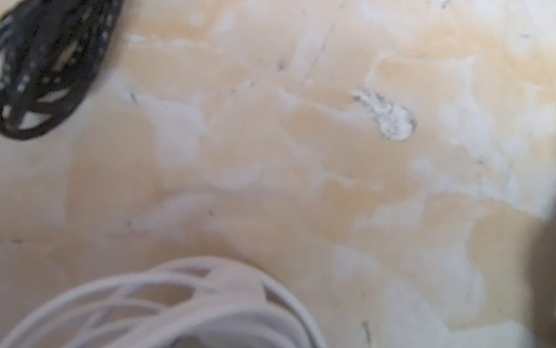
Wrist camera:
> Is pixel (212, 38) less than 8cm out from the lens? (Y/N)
N
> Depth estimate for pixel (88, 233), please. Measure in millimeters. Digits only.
107
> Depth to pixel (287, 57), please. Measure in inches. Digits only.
4.4
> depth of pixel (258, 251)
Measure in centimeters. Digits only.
11.0
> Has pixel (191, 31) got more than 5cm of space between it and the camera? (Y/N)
Y
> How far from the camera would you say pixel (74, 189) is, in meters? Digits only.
0.107
